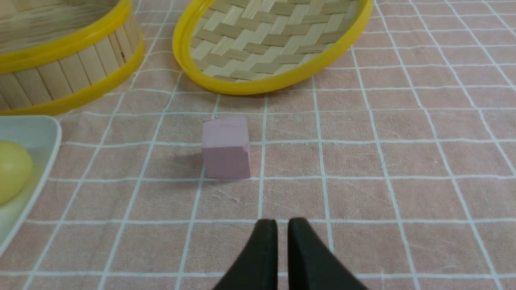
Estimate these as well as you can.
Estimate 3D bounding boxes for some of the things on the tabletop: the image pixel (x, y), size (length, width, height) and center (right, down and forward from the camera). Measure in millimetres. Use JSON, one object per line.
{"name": "pink cube", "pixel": [225, 143], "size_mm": [34, 34, 35], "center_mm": [-23, 5, 285]}

